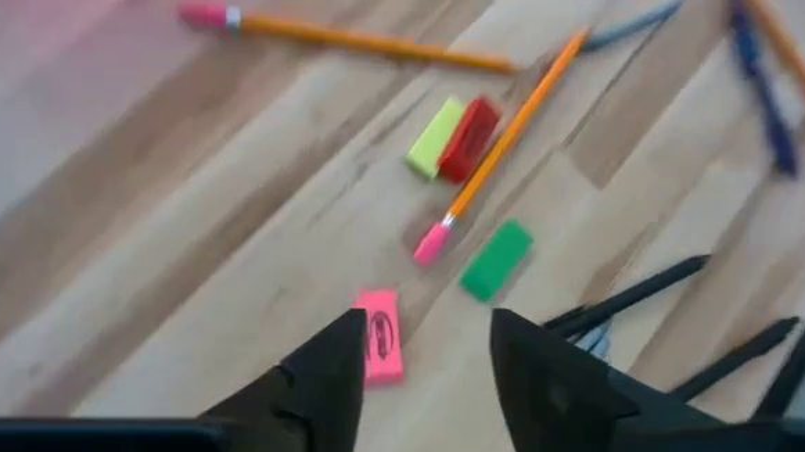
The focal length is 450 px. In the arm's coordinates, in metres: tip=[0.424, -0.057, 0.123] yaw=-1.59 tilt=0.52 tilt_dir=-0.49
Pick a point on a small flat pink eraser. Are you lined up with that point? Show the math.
Small flat pink eraser: at (380, 334)
Spot straight below the gripper: (351, 317)
Error right in the picture ≈ 0.015 m
Error up in the picture ≈ -0.010 m
Picture right, in the arm's axes = (cos(yaw), sin(yaw)) = (cos(-1.59), sin(-1.59)) = (-0.019, -1.000)
Picture up, in the arm's axes = (-sin(yaw), cos(yaw)) = (1.000, -0.019)
Move = error right × picture right + error up × picture up = 0.015 × (-0.019, -1.000) + (-0.010) × (1.000, -0.019) = (-0.010, -0.015) m
Goal = tip + move = (0.424, -0.057) + (-0.010, -0.015) = (0.414, -0.072) m
Distance to move = √((-0.010)² + (-0.015)²) = 0.018 m
Lined up (within 0.02 m)? 0.018 < 0.02, so yes
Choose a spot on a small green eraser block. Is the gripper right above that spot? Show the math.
Small green eraser block: at (495, 259)
Spot straight below the gripper: (351, 317)
Error right in the picture ≈ 0.083 m
Error up in the picture ≈ 0.032 m
Picture right, in the arm's axes = (cos(yaw), sin(yaw)) = (cos(-1.59), sin(-1.59)) = (-0.019, -1.000)
Picture up, in the arm's axes = (-sin(yaw), cos(yaw)) = (1.000, -0.019)
Move = error right × picture right + error up × picture up = 0.083 × (-0.019, -1.000) + 0.032 × (1.000, -0.019) = (0.030, -0.084) m
Goal = tip + move = (0.424, -0.057) + (0.030, -0.084) = (0.454, -0.141) m
Distance to move = √(0.030² + (-0.084)²) = 0.089 m
Lined up (within 0.02 m)? 0.089 ≥ 0.02, so no
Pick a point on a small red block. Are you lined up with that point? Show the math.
Small red block: at (471, 136)
Spot straight below the gripper: (351, 317)
Error right in the picture ≈ 0.067 m
Error up in the picture ≈ 0.101 m
Picture right, in the arm's axes = (cos(yaw), sin(yaw)) = (cos(-1.59), sin(-1.59)) = (-0.019, -1.000)
Picture up, in the arm's axes = (-sin(yaw), cos(yaw)) = (1.000, -0.019)
Move = error right × picture right + error up × picture up = 0.067 × (-0.019, -1.000) + 0.101 × (1.000, -0.019) = (0.100, -0.069) m
Goal = tip + move = (0.424, -0.057) + (0.100, -0.069) = (0.524, -0.126) m
Distance to move = √(0.100² + (-0.069)²) = 0.121 m
Lined up (within 0.02 m)? 0.121 ≥ 0.02, so no
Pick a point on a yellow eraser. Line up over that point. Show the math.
Yellow eraser: at (435, 136)
Spot straight below the gripper: (351, 317)
Error right in the picture ≈ 0.048 m
Error up in the picture ≈ 0.103 m
Picture right, in the arm's axes = (cos(yaw), sin(yaw)) = (cos(-1.59), sin(-1.59)) = (-0.019, -1.000)
Picture up, in the arm's axes = (-sin(yaw), cos(yaw)) = (1.000, -0.019)
Move = error right × picture right + error up × picture up = 0.048 × (-0.019, -1.000) + 0.103 × (1.000, -0.019) = (0.102, -0.050) m
Goal = tip + move = (0.424, -0.057) + (0.102, -0.050) = (0.526, -0.107) m
Distance to move = √(0.102² + (-0.050)²) = 0.114 m
Already lined up (within 0.02 m)? 0.114 ≥ 0.02, so no
